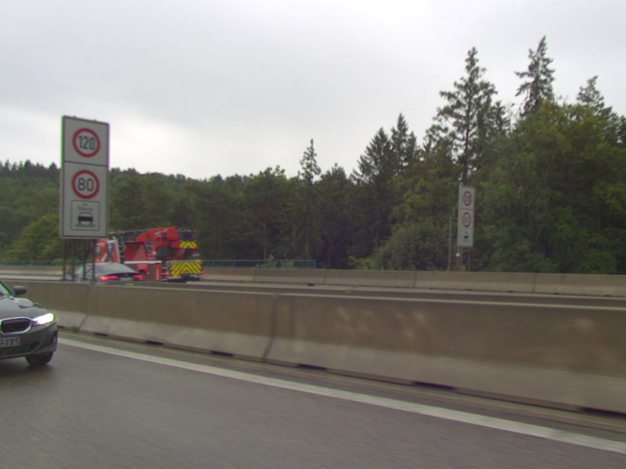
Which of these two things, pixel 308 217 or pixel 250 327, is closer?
pixel 250 327

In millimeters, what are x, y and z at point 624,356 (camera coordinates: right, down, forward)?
(2970, 1130, 5555)

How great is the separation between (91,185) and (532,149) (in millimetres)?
43010

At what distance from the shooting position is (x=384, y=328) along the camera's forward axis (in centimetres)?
763

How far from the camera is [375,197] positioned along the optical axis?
78158 millimetres

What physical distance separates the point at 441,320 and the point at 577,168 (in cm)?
5557

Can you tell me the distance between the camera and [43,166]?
15.1 metres

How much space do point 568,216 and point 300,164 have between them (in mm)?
29746

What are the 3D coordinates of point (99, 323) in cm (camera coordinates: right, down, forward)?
(-438, 179, 1272)

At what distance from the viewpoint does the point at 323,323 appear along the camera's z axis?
27.6 ft

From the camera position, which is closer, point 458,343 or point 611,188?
point 458,343

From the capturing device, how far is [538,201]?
53729mm

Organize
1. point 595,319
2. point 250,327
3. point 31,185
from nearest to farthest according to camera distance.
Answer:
point 595,319
point 250,327
point 31,185

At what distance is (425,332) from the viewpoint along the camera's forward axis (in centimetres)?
716

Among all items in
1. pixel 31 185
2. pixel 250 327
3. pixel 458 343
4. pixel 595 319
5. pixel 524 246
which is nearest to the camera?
pixel 595 319

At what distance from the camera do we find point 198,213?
75783 millimetres

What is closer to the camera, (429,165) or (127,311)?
(127,311)

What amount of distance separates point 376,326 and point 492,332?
1.67 m

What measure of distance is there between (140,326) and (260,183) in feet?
199

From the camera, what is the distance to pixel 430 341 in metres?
7.06

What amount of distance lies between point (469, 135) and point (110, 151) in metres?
47.6

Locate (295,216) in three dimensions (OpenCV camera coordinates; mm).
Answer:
(-2120, -2177, 74634)

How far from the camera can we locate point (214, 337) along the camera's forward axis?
10031 millimetres
